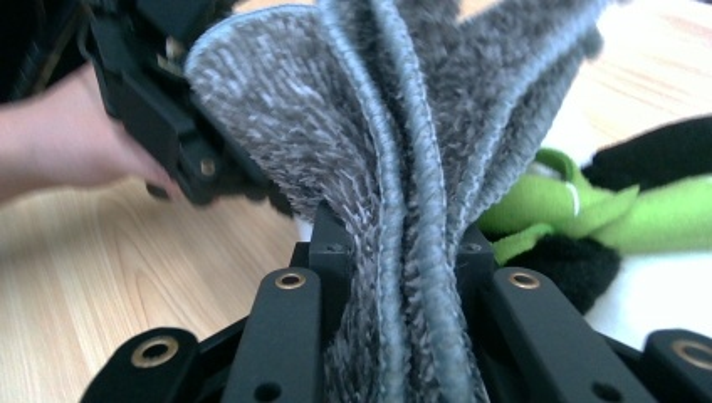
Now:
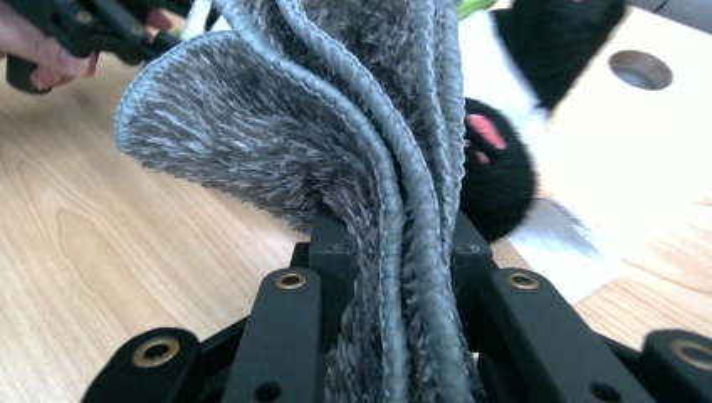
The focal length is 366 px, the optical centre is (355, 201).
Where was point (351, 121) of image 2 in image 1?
moved
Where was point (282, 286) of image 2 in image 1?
on the gripper
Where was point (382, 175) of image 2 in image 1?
moved
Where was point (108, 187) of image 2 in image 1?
[222, 310]
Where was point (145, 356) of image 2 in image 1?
on the gripper
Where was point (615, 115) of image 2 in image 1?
out of view
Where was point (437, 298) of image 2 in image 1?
moved
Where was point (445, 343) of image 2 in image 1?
moved
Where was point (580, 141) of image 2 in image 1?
out of view
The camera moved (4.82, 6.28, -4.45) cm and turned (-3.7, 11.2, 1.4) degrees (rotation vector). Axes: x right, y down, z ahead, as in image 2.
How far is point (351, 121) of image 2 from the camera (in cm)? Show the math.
Same point in image 1: it moved, so can't triangulate
Depth by eye ~ 8.4 cm
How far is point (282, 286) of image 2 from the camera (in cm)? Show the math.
Same point in image 1: it moves with the camera, so can't triangulate
Depth by eye ~ 7.1 cm
